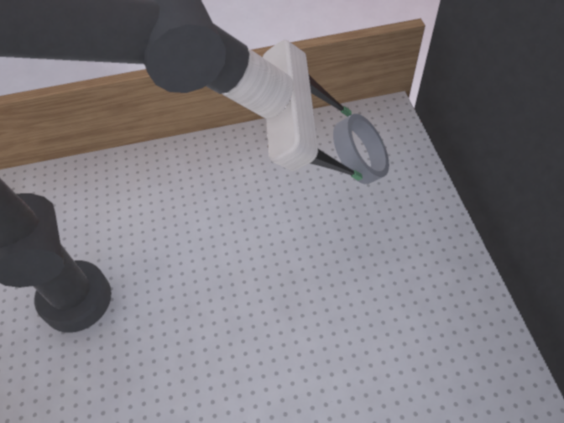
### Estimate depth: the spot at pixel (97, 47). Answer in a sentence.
The spot at pixel (97, 47) sits about 43.4 centimetres away.

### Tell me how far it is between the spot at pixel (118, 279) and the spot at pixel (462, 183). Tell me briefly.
Approximately 57.4 centimetres.

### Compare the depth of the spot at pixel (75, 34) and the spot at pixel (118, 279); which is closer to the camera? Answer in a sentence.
It's the spot at pixel (75, 34).

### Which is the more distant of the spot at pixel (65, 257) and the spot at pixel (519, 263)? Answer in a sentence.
The spot at pixel (519, 263) is farther.

